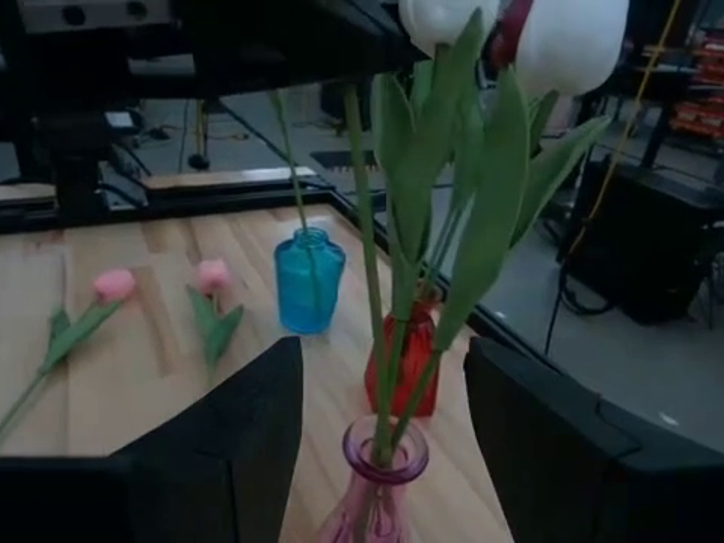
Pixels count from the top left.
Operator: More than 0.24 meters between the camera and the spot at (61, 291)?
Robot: yep
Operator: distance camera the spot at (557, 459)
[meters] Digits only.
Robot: 0.070
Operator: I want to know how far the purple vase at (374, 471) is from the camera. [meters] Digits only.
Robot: 0.190
